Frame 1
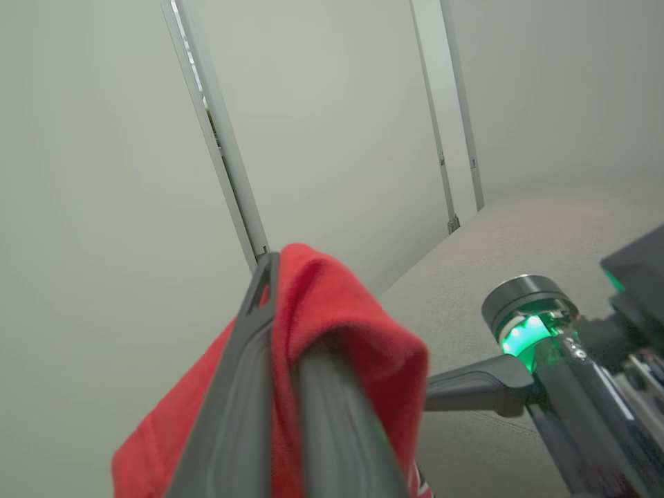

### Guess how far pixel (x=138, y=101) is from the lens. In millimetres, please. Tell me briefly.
Estimated at 585 mm.

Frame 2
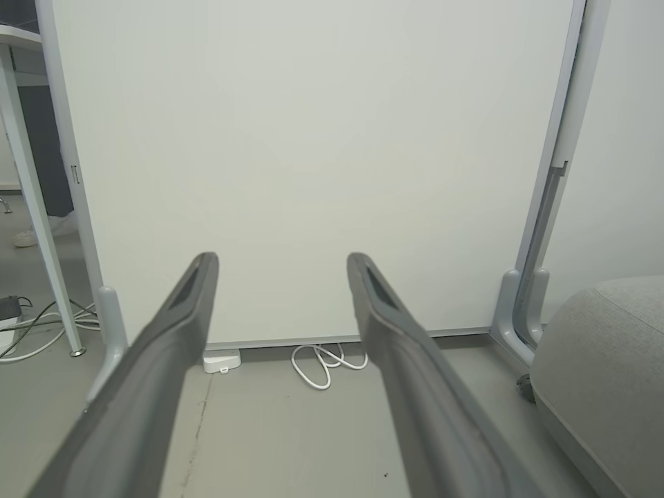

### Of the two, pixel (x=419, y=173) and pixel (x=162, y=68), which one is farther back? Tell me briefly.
Farther: pixel (x=419, y=173)

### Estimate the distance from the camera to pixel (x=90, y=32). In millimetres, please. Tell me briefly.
Roughly 520 mm.

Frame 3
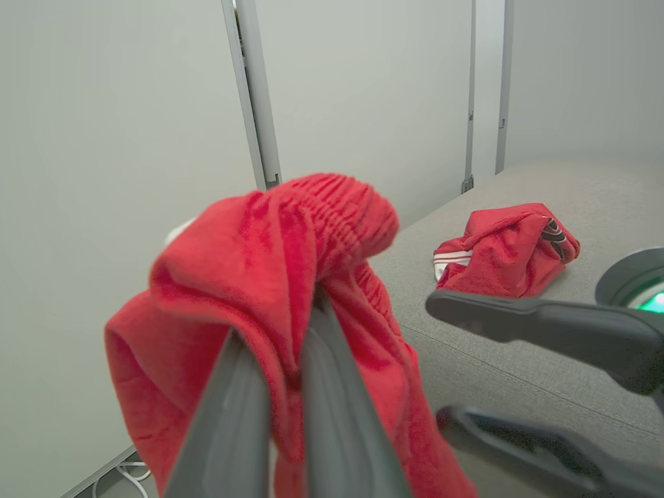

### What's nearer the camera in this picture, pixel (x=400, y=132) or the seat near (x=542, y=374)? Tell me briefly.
The seat near (x=542, y=374), it seems.

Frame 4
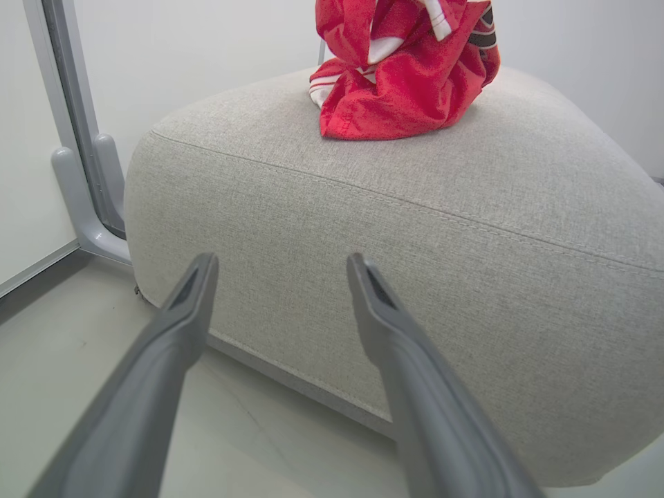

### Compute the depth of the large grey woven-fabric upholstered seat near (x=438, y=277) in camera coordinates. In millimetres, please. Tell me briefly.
Maybe 257 mm.

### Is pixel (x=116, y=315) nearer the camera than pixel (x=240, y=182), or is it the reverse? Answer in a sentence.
The closer one is pixel (x=240, y=182).

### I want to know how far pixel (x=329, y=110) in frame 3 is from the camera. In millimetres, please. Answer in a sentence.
It's roughly 866 mm from the lens.

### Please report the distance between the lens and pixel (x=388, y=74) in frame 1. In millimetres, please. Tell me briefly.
Depth: 1234 mm.

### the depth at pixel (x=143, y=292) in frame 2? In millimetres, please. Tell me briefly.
720 mm, roughly.

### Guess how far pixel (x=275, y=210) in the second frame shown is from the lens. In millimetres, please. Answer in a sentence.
It's 705 mm away.

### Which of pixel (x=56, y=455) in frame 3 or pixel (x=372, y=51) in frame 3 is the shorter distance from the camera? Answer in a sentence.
Pixel (x=56, y=455) in frame 3 is closest.

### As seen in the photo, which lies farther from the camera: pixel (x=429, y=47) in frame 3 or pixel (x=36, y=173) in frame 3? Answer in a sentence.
Pixel (x=429, y=47) in frame 3, it's more distant.

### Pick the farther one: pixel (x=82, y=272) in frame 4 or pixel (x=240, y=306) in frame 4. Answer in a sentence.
Pixel (x=82, y=272) in frame 4 is deeper.

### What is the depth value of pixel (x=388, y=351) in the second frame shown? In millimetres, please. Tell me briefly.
Roughly 78 mm.

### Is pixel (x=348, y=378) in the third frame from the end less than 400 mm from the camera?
No

